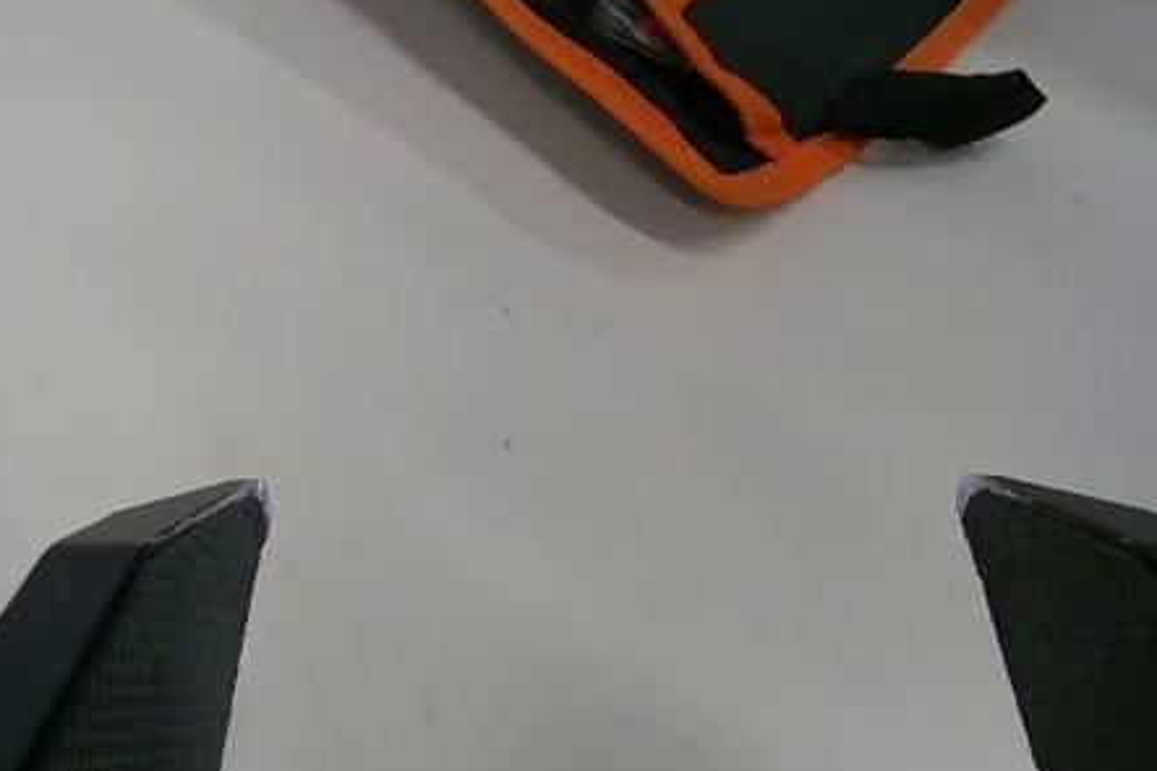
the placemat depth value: no placemat in view
